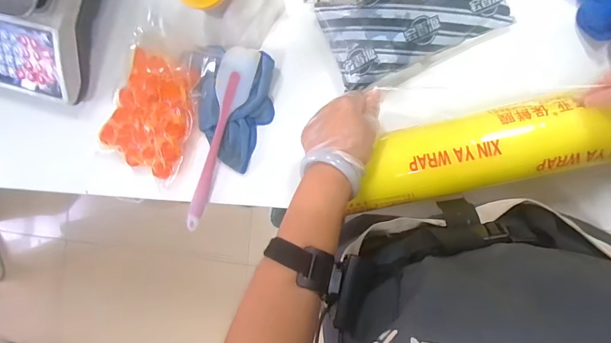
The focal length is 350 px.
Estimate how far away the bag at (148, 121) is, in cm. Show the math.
Opposite edges: (176, 63), (131, 166)
Physical size ≈ 15.8 cm
Apparent size = √((176 − 131)² + (166 − 63)²) = 112 px
Distance = focal length × physical size / apparent size = 350 × 15.8 / 112 = 49.4 cm
